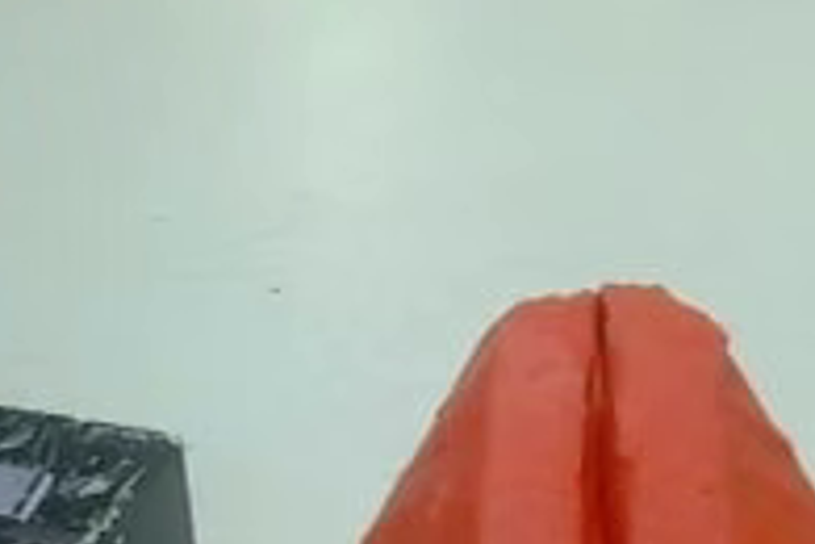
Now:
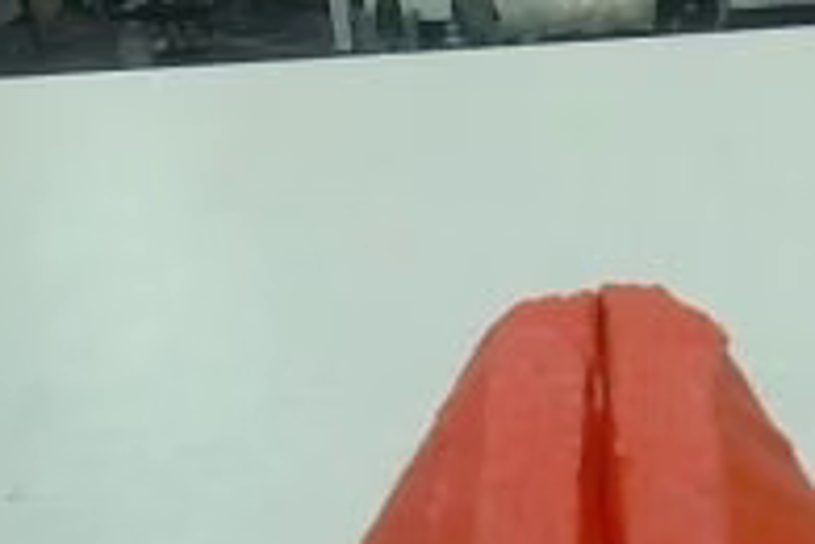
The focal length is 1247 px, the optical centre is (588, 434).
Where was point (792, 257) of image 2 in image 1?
out of view
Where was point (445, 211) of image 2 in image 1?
[709, 108]
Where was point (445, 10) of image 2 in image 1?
out of view
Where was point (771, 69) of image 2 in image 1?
out of view
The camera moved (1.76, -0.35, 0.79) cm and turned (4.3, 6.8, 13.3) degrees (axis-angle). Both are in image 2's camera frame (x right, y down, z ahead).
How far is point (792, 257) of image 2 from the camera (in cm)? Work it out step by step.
Same point in image 1: out of view, so can't triangulate
Depth ≈ 39.2 cm
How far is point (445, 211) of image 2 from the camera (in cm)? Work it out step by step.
Same point in image 1: (709, 108)
Lens distortion: small
Without the rotation = (709, 108) rotated by (-4.3, -6.8, -13.3) degrees = (495, 204)
Disparity in x = 495 − 445 = 50 px
Pixels from centre = 495 − 588 = -93 px
Depth = (focal length × move right − pixels from centre × move ahead) / disparity = (1247 × 1.76 − (-93) × 0.79) / 50 = (2194.72 − (-73.47)) / 50 = 2268.19 / 50 = 45.4 cm
